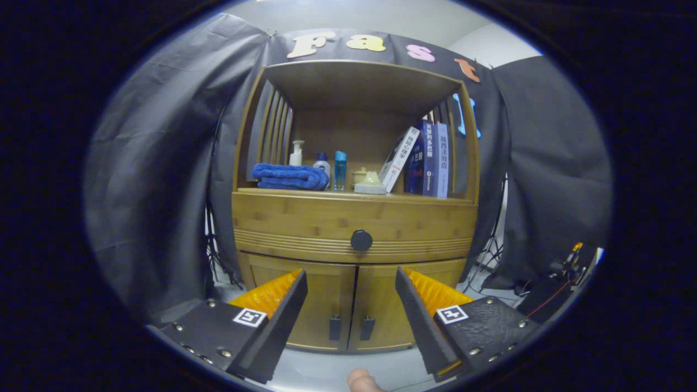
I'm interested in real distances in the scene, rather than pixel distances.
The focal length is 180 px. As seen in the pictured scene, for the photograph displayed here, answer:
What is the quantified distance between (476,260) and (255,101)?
1544 mm

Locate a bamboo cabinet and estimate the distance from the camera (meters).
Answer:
(354, 217), 0.336 meters

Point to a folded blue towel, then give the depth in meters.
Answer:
(289, 176), 0.394 meters

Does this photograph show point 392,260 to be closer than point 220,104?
Yes

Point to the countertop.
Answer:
[348,194]

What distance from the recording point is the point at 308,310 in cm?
35.6

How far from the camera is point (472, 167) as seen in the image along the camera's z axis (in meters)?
0.352

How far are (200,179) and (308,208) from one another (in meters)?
0.613

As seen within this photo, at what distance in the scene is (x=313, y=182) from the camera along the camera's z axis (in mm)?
403

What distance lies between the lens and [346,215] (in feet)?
1.100

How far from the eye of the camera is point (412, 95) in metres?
0.473

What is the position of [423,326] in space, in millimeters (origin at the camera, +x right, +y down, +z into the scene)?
(39, 78, 64)

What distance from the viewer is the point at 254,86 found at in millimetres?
317

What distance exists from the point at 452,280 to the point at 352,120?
727mm

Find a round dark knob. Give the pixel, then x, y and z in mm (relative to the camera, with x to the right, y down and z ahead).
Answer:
(361, 240), at (23, 91, 315)

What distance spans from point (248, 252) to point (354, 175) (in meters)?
0.420

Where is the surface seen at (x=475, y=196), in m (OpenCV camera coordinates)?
(0.293, -0.001, 0.343)

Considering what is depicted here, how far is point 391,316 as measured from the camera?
1.182 feet

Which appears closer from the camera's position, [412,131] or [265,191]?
[265,191]

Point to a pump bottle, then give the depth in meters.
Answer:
[296,153], 0.613 meters

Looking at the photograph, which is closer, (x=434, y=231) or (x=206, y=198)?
(x=434, y=231)

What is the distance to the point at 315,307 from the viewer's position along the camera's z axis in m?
0.355
